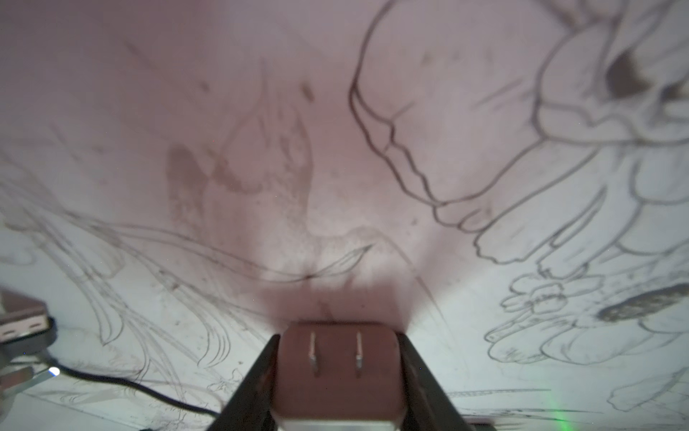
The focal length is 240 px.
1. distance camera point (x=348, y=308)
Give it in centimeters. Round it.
About 8 centimeters.
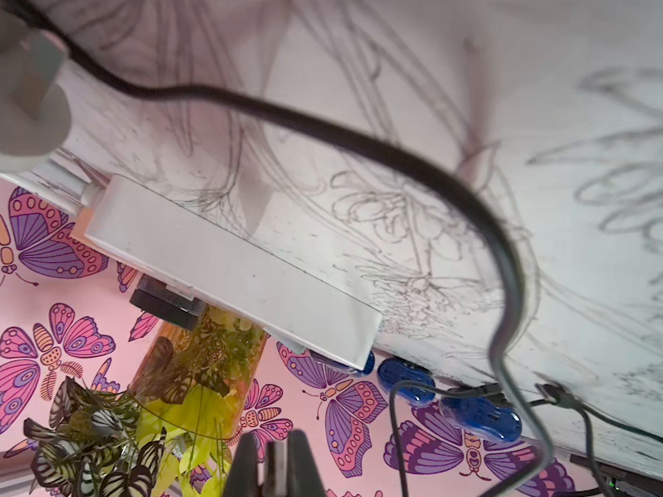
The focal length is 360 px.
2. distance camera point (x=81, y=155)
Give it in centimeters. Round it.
About 15 centimeters.
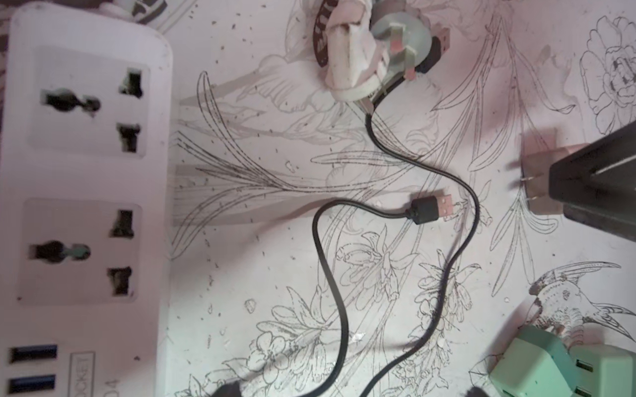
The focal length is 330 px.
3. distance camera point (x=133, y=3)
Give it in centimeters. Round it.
About 16 centimeters.
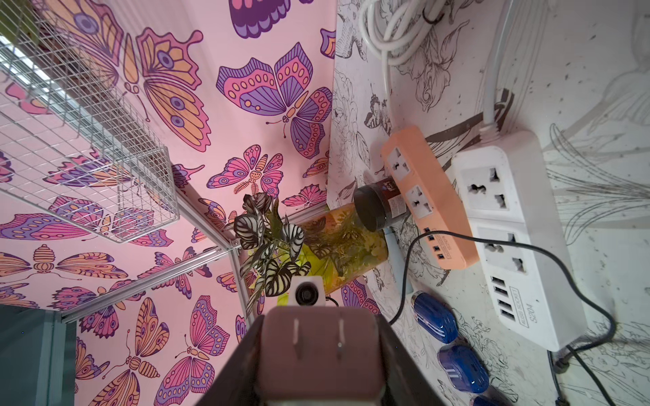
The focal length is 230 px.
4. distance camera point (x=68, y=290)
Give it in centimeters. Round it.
About 69 centimeters.
